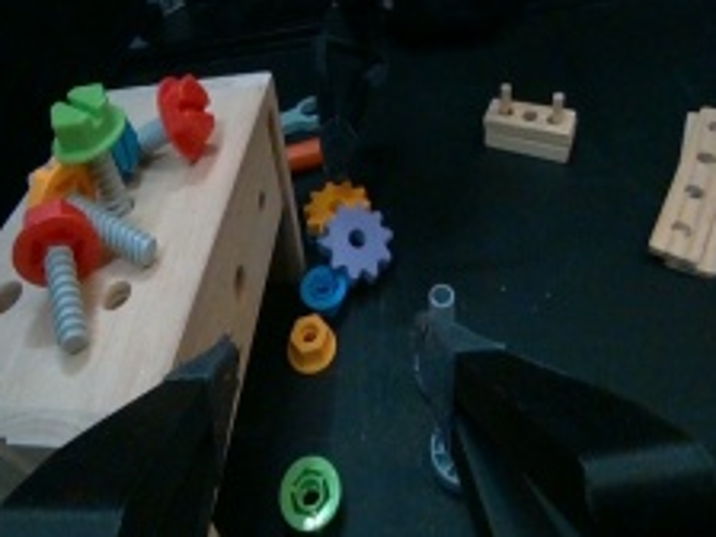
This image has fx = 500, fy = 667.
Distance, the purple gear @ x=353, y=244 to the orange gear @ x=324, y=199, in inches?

1.6 in.

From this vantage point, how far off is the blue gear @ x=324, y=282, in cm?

37.4 cm.

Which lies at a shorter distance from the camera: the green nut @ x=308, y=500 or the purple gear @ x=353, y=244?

The green nut.

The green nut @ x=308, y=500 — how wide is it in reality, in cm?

3.4 cm.

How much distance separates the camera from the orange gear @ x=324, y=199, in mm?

416 mm.

